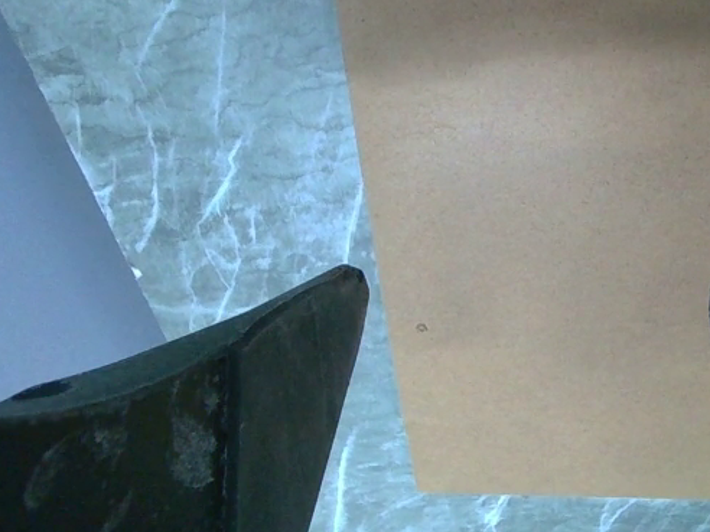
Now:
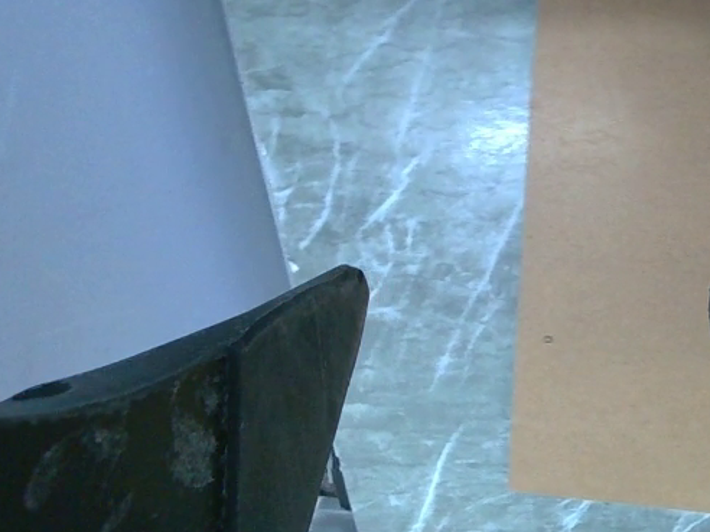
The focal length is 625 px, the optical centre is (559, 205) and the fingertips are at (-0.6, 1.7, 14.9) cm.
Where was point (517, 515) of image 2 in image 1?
[435, 516]
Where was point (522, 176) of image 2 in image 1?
[356, 150]
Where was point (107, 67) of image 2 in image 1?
out of view
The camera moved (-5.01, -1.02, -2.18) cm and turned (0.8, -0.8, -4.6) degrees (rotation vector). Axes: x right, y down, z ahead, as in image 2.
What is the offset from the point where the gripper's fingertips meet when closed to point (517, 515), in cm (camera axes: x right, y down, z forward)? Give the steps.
Match in image 1: (435, 516)
Lens distortion: small
Corrected for the turn = (435, 516) rotated by (-0.8, 0.8, 4.6) degrees = (418, 515)
Parallax in x = 418 − 517 = -99 px
Pixels from centre = 418 − 559 = -141 px
Depth = (focal length × move right − pixels from centre × move ahead) ÷ parallax = (625 × (-5.01) − (-141) × (-2.18)) ÷ (-99) = (-3131.25 − 307.38) ÷ (-99) = -3438.63 ÷ (-99) = 34.7 cm
Right of the camera = (x − centre x) × depth ÷ focal length = (517 − 559) × 34.7 ÷ 625 = -2.3 cm
Down from the camera = (y − centre y) × depth ÷ focal length = (515 − 205) × 34.7 ÷ 625 = 17.2 cm
From the fingertips = (right, down, depth) − fingertips = (-2.3, 17.2, 34.7) − (-0.6, 1.7, 14.9) = (-1.7, 15.5, 19.8) cm
Would the fingertips close on that exact spot? no
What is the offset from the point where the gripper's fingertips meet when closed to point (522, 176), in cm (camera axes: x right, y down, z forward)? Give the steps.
Match in image 1: (356, 150)
Lens distortion: small
Corrected for the turn = (356, 150) rotated by (-0.8, 0.8, 4.6) degrees = (371, 143)
Parallax in x = 371 − 522 = -151 px
Pixels from centre = 371 − 559 = -188 px
Depth = (focal length × move right − pixels from centre × move ahead) ÷ parallax = (625 × (-5.01) − (-188) × (-2.18)) ÷ (-151) = (-3131.25 − 409.84) ÷ (-151) = -3541.09 ÷ (-151) = 23.5 cm
Right of the camera = (x − centre x) × depth ÷ focal length = (522 − 559) × 23.5 ÷ 625 = -1.4 cm
Down from the camera = (y − centre y) × depth ÷ focal length = (176 − 205) × 23.5 ÷ 625 = -1.1 cm
From the fingertips = (right, down, depth) − fingertips = (-1.4, -1.1, 23.5) − (-0.6, 1.7, 14.9) = (-0.8, -2.8, 8.6) cm
Would the fingertips close on that exact spot? no
